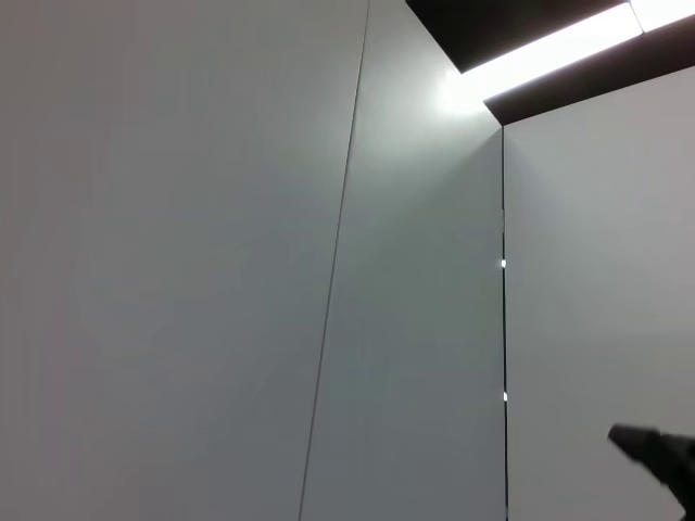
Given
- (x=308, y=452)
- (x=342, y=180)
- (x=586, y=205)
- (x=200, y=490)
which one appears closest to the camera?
(x=200, y=490)

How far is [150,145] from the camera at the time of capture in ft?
1.742

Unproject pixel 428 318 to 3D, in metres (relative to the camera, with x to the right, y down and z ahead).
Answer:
(0.113, 0.071, 0.850)

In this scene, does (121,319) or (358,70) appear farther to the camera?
(358,70)

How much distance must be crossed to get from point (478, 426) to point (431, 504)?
0.170 m

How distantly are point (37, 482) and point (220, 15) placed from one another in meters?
0.443

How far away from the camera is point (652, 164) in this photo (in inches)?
38.64

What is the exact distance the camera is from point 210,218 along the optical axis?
568 mm

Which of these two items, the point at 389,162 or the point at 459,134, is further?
the point at 459,134

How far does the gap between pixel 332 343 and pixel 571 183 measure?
593mm

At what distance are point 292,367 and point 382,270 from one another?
0.702 feet

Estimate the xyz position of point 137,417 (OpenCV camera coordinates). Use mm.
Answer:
(-143, 109, 469)

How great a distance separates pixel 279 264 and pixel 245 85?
0.178m

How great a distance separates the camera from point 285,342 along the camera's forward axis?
61.2 cm

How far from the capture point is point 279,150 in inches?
26.26

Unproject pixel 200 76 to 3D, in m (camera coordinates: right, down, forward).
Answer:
(-0.125, -0.167, 0.595)

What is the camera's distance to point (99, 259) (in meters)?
0.471

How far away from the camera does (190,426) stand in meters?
0.505

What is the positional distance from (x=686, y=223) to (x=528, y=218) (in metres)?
0.259

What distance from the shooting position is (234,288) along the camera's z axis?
573 millimetres

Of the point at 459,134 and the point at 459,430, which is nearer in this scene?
the point at 459,430

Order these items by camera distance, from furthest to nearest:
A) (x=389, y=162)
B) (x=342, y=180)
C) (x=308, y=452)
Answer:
(x=389, y=162) → (x=342, y=180) → (x=308, y=452)

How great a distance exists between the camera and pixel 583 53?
283.7 centimetres
